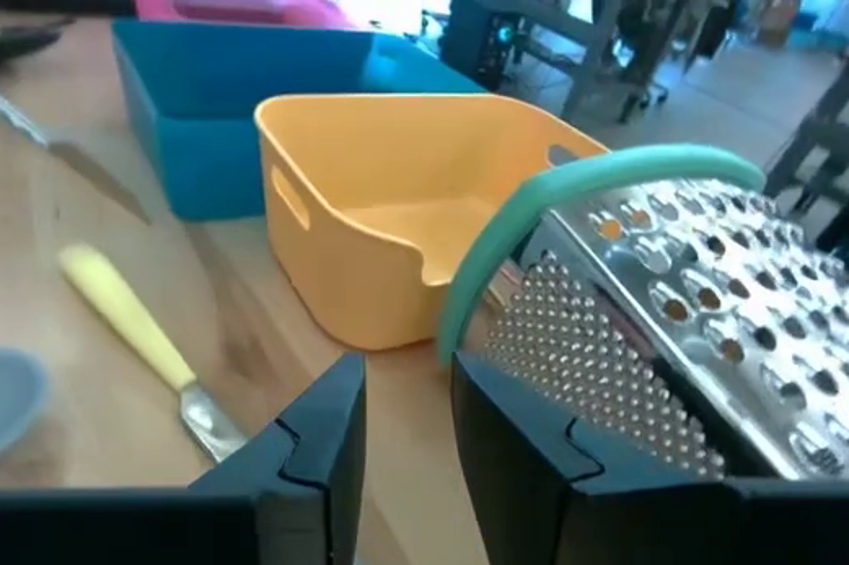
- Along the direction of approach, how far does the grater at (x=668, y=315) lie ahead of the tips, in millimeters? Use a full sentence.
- The fingertips would come level with the grater at (x=668, y=315) after a forward move of 51 millimeters.
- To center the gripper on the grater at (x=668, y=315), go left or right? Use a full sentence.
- Measured against the claw, the grater at (x=668, y=315) lies right.
